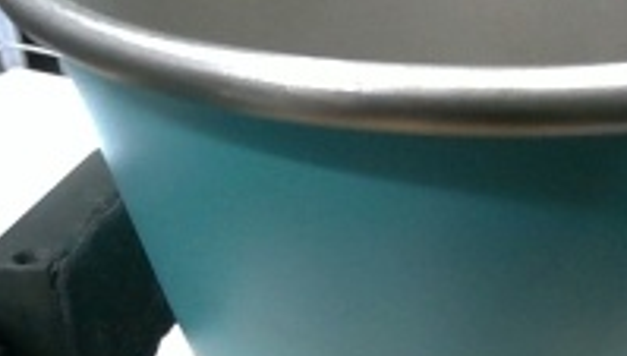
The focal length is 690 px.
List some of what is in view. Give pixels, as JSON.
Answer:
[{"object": "cup", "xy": [508, 218]}]

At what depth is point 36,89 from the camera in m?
0.312

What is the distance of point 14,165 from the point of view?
0.863ft

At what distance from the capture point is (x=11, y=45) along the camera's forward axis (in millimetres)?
324

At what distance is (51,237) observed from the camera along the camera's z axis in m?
0.073

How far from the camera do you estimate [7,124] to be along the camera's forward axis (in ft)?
0.947

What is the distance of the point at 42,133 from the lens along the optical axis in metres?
0.282

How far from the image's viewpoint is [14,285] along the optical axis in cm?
7.0
